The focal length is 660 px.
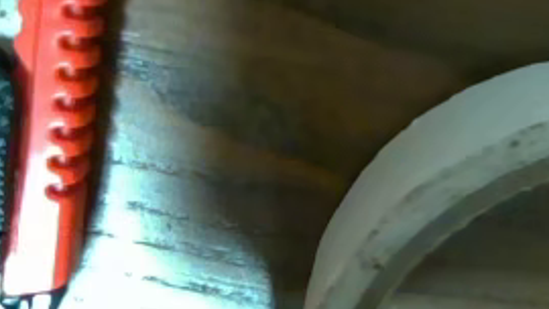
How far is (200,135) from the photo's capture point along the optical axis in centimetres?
9.9

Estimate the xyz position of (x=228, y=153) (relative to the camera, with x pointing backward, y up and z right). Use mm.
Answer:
(-100, 0, -7)

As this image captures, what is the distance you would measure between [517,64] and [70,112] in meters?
0.06

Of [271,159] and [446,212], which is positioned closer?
[446,212]

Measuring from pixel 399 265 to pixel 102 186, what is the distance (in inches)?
1.90

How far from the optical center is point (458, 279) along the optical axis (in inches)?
4.19

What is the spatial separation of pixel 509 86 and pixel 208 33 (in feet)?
0.14

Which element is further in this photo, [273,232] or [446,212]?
[273,232]

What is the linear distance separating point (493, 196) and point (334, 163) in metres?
0.03

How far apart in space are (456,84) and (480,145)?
2.7cm

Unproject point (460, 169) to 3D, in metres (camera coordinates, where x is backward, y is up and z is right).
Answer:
(-0.071, -0.002, 0.020)

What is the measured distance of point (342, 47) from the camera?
9.5cm

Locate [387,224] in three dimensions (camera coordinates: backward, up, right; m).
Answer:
(-0.074, -0.008, 0.013)

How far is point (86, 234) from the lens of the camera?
10.4 cm

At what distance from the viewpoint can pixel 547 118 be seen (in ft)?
0.23

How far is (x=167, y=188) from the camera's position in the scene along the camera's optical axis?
0.333ft

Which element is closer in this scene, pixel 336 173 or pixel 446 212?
pixel 446 212

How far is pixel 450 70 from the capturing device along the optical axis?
9.6 cm

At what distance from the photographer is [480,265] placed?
0.11 meters

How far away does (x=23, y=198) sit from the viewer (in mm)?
91
